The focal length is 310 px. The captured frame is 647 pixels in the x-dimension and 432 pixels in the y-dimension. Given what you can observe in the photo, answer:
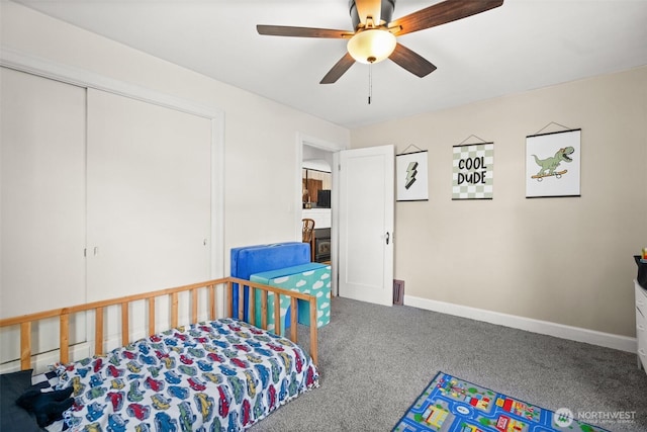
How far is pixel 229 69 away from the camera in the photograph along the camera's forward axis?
102 inches

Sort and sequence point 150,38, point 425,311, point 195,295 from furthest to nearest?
point 425,311 → point 195,295 → point 150,38

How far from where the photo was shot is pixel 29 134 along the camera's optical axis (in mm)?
1866

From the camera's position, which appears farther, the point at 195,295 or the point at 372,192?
the point at 372,192

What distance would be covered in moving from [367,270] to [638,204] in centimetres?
261

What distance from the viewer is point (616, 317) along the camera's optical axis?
8.64 feet

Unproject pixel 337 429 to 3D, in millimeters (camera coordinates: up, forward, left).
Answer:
(-1151, 1667, -74)

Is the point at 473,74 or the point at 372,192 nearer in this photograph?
the point at 473,74

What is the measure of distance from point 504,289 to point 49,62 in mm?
4155

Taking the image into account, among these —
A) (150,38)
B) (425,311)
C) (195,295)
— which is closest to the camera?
(150,38)

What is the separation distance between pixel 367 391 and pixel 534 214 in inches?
91.5

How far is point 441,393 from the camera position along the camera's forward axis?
2006 millimetres

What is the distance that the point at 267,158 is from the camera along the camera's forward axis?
3.27 metres

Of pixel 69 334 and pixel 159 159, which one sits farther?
pixel 159 159

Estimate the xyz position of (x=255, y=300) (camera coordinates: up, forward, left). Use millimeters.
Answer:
(-737, 2684, 593)

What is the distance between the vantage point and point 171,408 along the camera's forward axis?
147 centimetres

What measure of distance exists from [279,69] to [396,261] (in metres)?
2.63

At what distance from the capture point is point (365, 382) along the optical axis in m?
2.11

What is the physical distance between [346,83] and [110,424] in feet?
9.41

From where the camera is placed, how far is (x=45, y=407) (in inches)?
54.3

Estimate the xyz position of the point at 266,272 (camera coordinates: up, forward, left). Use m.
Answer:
(-0.54, 2.92, 0.54)

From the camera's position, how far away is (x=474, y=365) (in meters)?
2.36

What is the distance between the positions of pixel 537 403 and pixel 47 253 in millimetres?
3181
